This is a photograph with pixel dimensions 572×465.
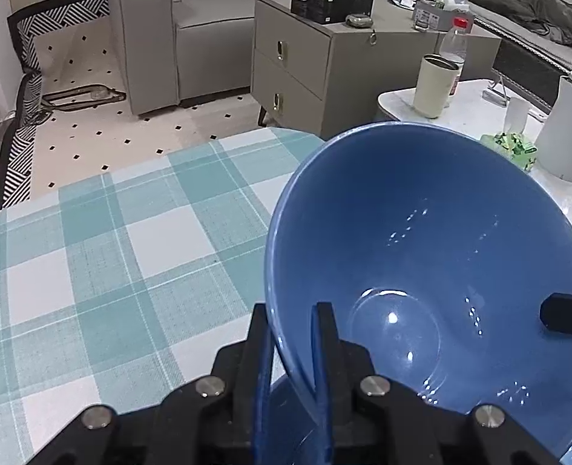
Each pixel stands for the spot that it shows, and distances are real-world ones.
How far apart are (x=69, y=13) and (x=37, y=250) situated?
1.721m

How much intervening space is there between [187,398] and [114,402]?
0.236 meters

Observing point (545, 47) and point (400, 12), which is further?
point (545, 47)

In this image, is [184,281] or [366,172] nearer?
[366,172]

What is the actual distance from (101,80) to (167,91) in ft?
1.786

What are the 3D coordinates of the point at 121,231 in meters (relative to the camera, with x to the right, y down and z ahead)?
(-0.177, 0.000, 0.372)

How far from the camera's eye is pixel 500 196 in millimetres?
179

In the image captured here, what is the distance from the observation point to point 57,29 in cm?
140.8

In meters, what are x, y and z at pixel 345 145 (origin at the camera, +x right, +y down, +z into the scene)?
(0.026, -0.038, 0.158)

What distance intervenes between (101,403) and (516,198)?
0.326 meters

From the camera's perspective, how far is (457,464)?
0.213ft

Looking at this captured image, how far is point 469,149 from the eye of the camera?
0.176 m

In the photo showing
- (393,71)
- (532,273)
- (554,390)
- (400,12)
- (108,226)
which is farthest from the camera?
(400,12)

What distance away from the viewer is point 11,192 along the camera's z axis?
100.2 cm

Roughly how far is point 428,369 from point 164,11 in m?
1.253

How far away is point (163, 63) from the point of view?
117.0 cm

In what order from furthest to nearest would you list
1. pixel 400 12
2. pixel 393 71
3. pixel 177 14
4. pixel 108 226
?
pixel 177 14
pixel 400 12
pixel 393 71
pixel 108 226

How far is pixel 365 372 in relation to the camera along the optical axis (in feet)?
0.287

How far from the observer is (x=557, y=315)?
14.0 cm

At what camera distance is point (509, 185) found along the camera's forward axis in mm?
175

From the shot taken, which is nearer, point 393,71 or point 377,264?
point 377,264

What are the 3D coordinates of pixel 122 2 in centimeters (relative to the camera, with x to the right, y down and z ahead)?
(-52.1, -71.6, 92.1)

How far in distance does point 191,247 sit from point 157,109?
3.690 feet
